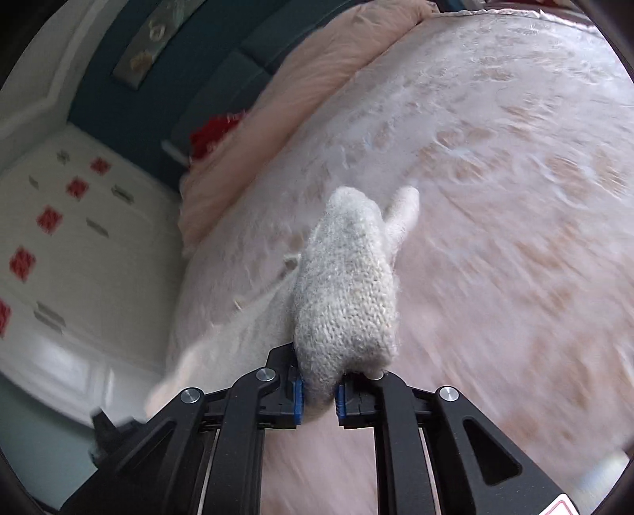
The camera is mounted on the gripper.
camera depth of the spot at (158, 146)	1520 millimetres.
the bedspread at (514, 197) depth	176 millimetres.
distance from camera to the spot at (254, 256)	561 millimetres.
